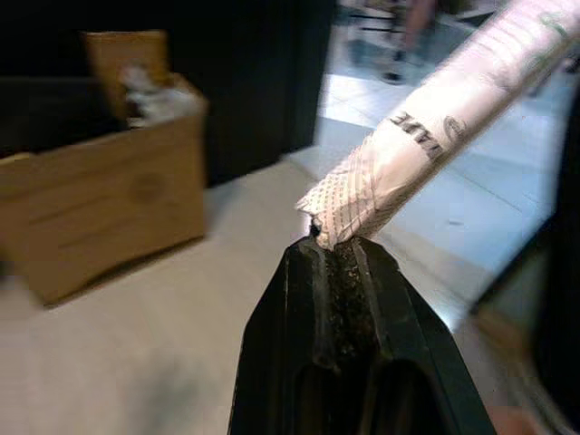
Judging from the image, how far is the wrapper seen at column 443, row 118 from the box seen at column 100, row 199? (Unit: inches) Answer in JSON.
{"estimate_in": 30.7}
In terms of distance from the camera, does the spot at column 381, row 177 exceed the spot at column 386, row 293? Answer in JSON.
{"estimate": true}
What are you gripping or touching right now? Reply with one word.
Wrapper
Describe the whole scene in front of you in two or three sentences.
My dark gripper is in the foreground, with a long, pale, printed paper-like tube at its tip. Behind it, on a light-coloured floor, is an open brown box with some whitish material inside. The background is blurry, with dark surfaces and a brighter tiled area at the upper right.
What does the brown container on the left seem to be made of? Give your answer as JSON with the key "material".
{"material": "cardboard"}
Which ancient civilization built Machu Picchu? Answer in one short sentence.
The Inca built Machu Picchu.
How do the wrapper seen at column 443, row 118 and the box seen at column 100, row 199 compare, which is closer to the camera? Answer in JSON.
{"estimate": "wrapper"}
